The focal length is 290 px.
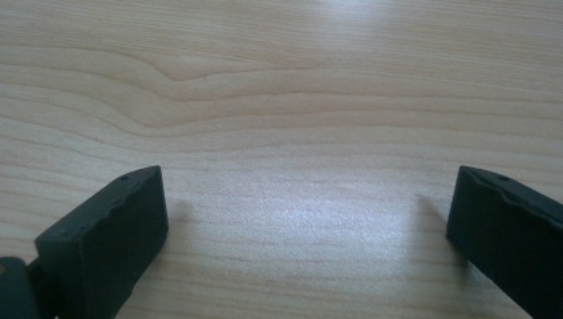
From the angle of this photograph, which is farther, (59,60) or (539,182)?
(59,60)

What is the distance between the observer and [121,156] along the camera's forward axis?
109 millimetres

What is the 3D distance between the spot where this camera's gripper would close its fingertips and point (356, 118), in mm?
33

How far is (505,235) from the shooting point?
6.9 cm

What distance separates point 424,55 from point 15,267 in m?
0.15

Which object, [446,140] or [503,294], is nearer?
[503,294]

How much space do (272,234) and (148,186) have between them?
42 millimetres

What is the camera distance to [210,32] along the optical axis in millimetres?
138

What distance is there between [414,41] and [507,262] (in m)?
0.10

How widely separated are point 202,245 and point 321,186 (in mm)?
45

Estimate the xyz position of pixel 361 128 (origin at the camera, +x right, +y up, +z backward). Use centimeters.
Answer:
(3.2, 1.3, -11.4)

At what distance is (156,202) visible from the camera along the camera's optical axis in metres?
0.08

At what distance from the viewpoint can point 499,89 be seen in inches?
4.80

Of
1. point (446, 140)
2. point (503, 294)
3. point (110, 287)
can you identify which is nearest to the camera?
point (110, 287)

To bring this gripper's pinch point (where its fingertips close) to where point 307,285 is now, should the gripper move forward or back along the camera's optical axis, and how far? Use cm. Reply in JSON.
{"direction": "back", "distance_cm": 2.3}

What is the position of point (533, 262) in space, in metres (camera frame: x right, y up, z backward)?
(0.056, -0.022, -0.063)

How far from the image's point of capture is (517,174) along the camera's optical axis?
105mm

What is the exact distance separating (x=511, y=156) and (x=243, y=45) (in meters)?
0.12

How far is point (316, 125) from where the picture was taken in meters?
0.12

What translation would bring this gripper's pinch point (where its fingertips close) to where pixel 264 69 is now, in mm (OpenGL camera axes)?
(-16, 48, -15)

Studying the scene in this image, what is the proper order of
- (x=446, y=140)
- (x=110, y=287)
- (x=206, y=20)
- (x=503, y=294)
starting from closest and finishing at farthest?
(x=110, y=287)
(x=503, y=294)
(x=446, y=140)
(x=206, y=20)

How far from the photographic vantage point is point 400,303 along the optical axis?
0.09 metres

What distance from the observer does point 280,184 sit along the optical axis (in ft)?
0.34

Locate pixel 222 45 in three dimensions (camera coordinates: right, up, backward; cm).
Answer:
(-2.7, 5.3, -13.4)

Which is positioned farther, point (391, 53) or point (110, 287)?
point (391, 53)

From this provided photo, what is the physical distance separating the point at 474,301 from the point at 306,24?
0.425ft

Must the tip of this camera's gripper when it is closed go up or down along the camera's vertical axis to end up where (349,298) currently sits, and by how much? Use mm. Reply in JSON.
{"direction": "down", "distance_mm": 34}
